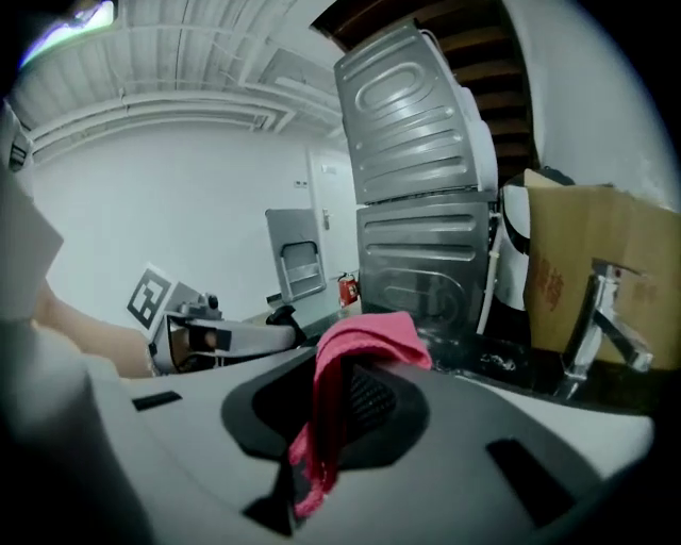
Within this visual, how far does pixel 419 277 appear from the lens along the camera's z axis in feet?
1.768

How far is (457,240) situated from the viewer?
16.39 inches

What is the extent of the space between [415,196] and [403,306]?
418 mm

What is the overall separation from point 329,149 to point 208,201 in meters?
1.967

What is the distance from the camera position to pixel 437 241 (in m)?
0.462

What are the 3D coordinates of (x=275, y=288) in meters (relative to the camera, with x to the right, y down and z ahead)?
(-0.718, 0.223, 1.958)

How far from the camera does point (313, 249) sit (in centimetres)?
201.3

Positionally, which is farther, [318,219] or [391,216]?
[318,219]

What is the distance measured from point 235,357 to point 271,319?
51 millimetres

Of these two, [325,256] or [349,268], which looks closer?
[325,256]

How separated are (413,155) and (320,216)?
6.379 feet

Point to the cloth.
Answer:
(360, 342)

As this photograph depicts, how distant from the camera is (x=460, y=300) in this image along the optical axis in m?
0.445

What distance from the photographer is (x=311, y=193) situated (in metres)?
2.144

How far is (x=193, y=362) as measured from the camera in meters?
0.116

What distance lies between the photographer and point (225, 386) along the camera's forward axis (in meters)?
0.048

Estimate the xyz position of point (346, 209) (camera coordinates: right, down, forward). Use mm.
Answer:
(238, -1039, 2575)

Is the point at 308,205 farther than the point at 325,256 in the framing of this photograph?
No
